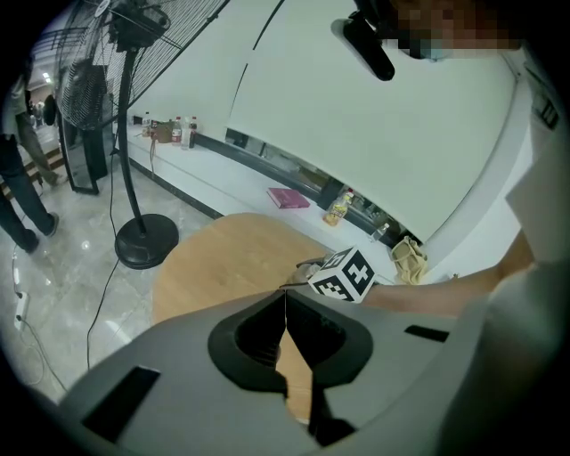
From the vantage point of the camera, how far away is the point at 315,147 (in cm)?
67.5

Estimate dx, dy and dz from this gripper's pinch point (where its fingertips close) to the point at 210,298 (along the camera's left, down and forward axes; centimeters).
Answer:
(15.8, 9.4, 12.4)

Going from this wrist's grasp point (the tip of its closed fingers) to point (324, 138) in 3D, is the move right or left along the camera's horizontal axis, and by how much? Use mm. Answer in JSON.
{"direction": "right", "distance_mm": 208}

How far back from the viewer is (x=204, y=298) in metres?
0.228

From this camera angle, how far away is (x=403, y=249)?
0.778 m

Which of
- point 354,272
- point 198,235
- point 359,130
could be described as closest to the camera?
point 354,272

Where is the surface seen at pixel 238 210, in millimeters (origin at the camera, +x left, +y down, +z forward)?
(290, -98, 813)

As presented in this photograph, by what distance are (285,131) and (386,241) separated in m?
1.140

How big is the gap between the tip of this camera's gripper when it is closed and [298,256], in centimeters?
31.3

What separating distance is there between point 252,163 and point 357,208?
0.909 metres

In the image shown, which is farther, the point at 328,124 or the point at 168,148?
the point at 168,148

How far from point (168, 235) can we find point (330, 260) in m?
0.895

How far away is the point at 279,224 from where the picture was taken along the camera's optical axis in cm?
49.5

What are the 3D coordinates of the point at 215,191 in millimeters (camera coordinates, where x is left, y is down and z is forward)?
(446, -221, 794)

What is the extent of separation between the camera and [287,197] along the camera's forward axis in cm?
76.9

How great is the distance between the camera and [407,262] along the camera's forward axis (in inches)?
28.35

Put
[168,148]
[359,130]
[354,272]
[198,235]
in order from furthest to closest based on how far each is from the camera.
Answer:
[168,148] > [359,130] > [198,235] > [354,272]

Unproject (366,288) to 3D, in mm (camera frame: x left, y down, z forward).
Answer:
(-123, 93, 174)

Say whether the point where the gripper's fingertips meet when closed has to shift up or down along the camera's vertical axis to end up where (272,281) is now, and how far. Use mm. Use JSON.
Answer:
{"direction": "down", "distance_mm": 86}

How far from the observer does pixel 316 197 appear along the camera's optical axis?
95.9 cm

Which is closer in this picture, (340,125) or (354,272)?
(354,272)

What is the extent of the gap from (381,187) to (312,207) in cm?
45.2

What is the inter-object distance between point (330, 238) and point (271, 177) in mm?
600

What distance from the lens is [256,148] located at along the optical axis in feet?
3.240

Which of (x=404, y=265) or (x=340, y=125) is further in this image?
(x=404, y=265)

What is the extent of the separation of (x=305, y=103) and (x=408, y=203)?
0.857m

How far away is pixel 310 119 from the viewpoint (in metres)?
0.601
